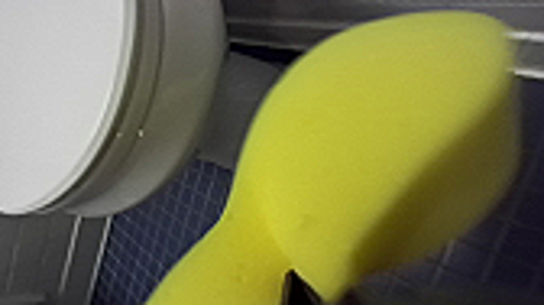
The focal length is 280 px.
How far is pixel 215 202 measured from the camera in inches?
29.51

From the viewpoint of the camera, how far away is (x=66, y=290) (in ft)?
3.047

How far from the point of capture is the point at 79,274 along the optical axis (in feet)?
3.106

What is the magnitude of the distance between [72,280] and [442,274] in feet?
3.501

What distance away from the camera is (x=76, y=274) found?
0.940 meters

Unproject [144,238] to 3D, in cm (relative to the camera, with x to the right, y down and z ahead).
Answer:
(-38.3, 26.5, 89.8)

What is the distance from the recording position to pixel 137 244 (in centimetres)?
91.1

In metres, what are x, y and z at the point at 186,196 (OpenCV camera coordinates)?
(-0.223, 0.118, 0.810)

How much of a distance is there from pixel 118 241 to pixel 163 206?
262 millimetres

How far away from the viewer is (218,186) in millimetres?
745

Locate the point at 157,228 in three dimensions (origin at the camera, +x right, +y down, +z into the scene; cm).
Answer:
(-33.0, 22.7, 87.0)

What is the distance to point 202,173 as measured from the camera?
30.66 inches

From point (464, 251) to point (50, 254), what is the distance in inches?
42.90

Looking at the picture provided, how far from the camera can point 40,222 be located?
0.838 metres

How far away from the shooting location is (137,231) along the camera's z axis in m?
0.917
